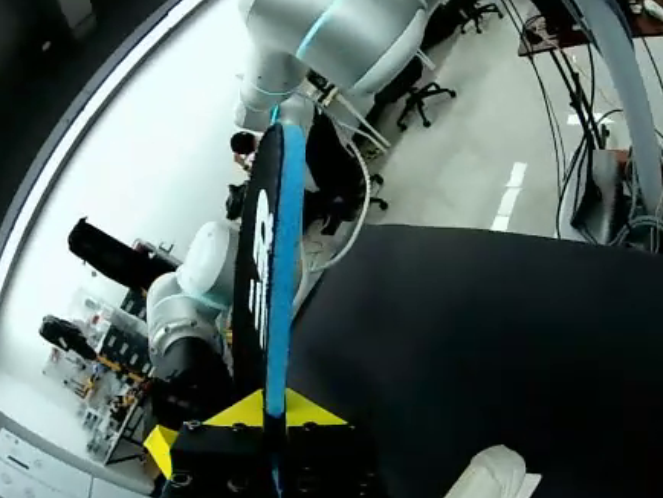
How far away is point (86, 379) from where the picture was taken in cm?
247.9

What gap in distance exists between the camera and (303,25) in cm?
25.3

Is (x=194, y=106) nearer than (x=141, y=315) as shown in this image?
No

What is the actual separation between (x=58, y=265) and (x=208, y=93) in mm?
2318

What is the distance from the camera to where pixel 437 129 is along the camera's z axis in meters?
2.563

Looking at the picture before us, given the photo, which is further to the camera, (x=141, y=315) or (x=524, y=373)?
(x=141, y=315)

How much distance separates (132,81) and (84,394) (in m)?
3.403

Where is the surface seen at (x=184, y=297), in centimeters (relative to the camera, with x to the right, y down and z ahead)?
(-20.0, 6.5, 40.4)

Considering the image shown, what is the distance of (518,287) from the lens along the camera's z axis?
0.471 metres

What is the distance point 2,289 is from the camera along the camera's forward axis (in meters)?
1.921

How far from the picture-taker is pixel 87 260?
174.3cm

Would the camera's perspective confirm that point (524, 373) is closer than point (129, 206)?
Yes

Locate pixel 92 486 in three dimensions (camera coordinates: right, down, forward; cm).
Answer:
(-216.1, 227.2, 177.9)

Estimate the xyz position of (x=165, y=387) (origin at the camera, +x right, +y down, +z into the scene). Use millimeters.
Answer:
(-149, 127, 247)

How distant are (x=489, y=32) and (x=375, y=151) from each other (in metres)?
2.078

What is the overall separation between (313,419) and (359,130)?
11.799 ft

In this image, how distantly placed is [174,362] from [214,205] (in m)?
2.892

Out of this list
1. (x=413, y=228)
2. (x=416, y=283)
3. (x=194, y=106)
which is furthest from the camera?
(x=194, y=106)

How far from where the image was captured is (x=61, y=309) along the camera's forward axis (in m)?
2.358

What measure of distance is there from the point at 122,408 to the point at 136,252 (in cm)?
161.1

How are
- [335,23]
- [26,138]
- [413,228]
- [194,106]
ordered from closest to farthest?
[335,23] → [413,228] → [26,138] → [194,106]

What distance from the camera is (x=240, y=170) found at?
3043 mm

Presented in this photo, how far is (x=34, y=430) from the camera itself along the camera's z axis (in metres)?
1.732
